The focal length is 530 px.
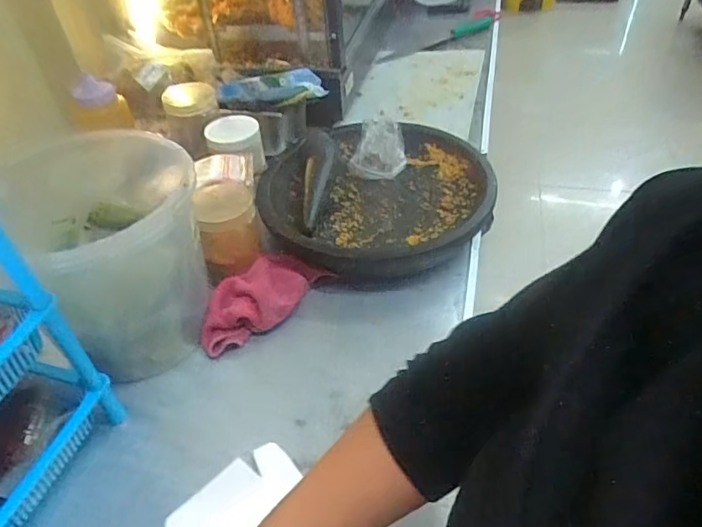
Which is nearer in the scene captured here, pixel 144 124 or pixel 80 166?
pixel 80 166

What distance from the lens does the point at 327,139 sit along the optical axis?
96.1cm

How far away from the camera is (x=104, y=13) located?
1042mm

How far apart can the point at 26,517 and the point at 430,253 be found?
1.873 feet

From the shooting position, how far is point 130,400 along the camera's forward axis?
0.650 m

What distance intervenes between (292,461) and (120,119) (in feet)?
1.902

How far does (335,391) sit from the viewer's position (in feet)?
2.175

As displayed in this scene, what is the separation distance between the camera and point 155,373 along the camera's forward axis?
68.3 cm

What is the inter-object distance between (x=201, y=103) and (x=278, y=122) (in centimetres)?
13.7

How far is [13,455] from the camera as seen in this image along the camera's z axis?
22.95 inches

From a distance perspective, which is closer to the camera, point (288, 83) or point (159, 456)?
point (159, 456)

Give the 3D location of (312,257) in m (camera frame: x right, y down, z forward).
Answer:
(-0.056, -0.009, 0.780)

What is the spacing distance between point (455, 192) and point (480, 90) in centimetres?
49.1

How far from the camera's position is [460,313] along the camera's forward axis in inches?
29.58

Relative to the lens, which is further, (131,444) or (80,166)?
(80,166)

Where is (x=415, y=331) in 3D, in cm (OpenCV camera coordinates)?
(8.9, 9.4, 73.3)

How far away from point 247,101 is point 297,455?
702mm

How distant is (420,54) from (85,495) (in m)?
1.209

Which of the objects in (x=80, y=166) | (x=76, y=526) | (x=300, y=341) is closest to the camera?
(x=76, y=526)

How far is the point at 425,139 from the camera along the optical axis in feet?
3.146

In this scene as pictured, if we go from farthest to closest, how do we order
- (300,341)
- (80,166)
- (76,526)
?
(80,166) → (300,341) → (76,526)

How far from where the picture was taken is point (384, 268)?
2.559 ft

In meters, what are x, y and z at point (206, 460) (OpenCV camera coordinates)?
(-0.162, 0.221, 0.598)
